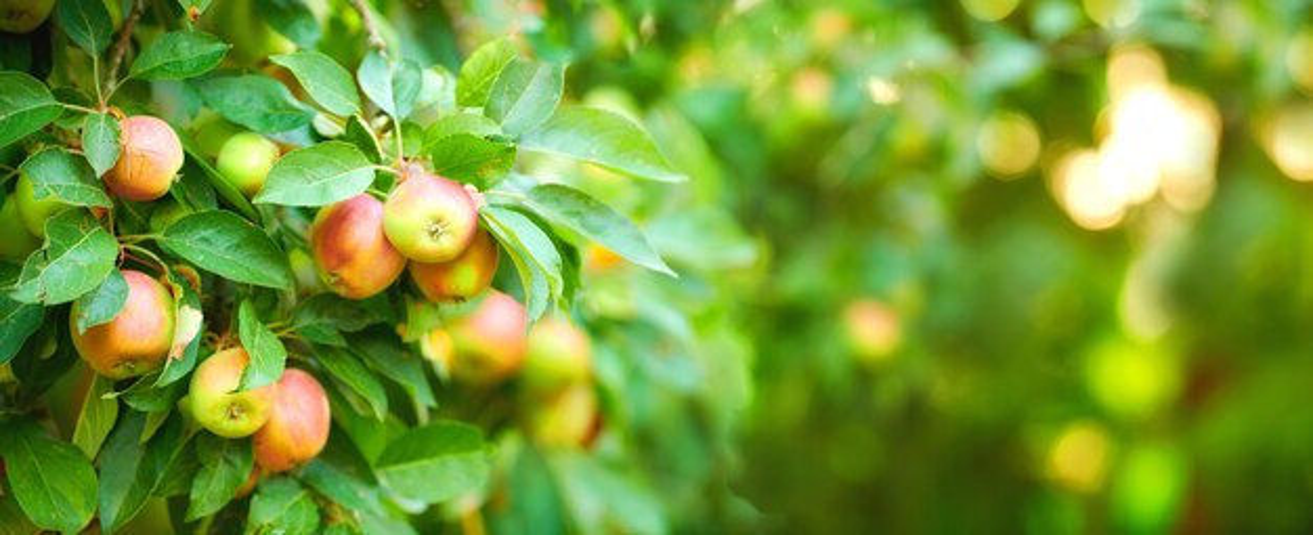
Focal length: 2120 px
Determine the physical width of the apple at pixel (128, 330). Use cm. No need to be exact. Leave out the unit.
6
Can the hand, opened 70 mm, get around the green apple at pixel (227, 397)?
Yes.
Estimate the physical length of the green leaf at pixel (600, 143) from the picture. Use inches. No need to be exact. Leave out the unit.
4
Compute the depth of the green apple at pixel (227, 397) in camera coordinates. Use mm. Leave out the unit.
1240
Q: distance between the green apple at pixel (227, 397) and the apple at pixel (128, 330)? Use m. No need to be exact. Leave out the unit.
0.07
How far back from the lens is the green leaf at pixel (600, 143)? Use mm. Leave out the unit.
1331
